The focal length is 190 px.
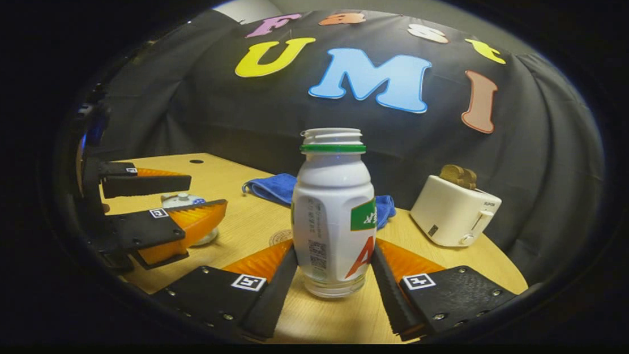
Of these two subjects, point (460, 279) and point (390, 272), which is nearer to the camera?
point (460, 279)

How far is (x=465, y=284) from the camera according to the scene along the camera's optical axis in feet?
0.160

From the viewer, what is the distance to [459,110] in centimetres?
35.9

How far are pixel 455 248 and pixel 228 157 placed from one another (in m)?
0.825

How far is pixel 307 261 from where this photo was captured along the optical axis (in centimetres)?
11.5

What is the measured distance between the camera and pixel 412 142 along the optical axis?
0.441 meters

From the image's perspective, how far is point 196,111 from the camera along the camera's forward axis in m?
0.658

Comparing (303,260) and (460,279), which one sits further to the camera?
(303,260)

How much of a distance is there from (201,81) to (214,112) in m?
0.199

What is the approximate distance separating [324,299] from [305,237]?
9.5cm

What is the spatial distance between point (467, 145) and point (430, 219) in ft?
0.919

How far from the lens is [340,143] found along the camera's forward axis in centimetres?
9.9

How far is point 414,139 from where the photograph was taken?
43.6 centimetres

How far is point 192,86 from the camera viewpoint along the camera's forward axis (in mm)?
612

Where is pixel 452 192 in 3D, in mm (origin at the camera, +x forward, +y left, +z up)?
(262, -240, -27)

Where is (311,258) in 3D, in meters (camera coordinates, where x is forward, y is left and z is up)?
(0.112, 0.003, -0.060)
